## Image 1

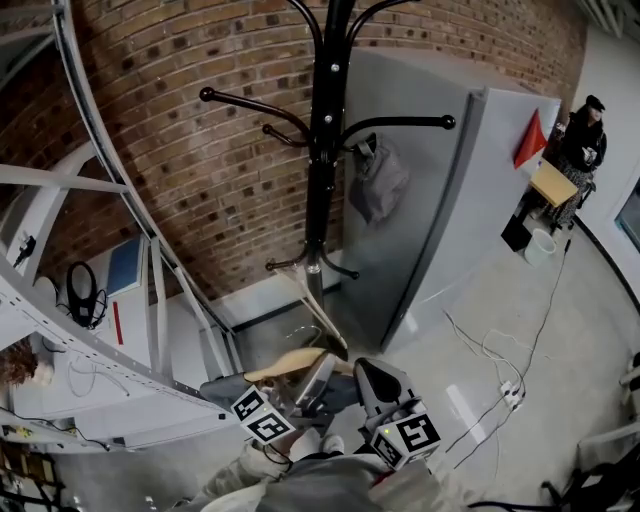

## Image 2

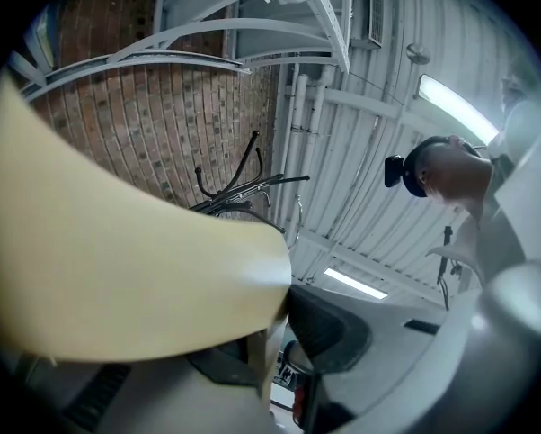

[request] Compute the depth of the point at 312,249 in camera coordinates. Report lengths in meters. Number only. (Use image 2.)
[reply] 2.63
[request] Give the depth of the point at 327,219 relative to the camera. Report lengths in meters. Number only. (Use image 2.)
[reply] 2.04
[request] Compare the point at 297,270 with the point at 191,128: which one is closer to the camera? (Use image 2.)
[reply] point at 191,128
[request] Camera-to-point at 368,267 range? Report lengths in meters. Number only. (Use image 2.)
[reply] 1.86
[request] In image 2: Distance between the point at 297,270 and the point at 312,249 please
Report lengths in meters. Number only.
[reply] 1.08
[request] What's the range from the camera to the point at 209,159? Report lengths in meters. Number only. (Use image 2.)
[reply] 0.83
